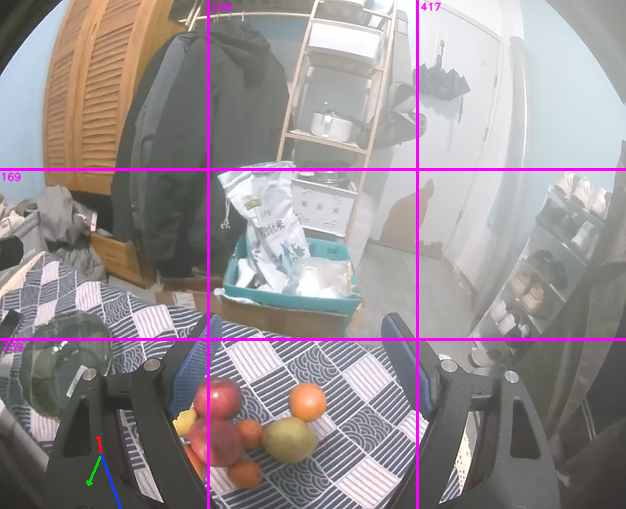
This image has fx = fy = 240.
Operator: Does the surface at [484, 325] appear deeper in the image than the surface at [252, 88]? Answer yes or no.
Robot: yes
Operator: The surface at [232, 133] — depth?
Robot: Maybe 59 centimeters.
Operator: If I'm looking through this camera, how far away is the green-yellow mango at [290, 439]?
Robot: 24 centimeters from the camera.
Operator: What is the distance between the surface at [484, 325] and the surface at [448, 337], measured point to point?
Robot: About 21 centimeters apart.
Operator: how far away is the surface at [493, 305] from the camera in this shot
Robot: About 89 centimeters from the camera.
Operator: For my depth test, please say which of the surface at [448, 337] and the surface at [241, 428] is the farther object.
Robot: The surface at [448, 337] is deeper.
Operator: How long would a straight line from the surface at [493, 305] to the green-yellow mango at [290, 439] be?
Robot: About 115 centimeters, straight-line.
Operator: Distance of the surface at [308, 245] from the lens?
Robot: I'd say 80 centimeters.
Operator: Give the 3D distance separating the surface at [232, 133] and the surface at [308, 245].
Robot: Close to 43 centimeters.
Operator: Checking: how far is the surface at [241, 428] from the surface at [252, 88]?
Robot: approx 89 centimeters
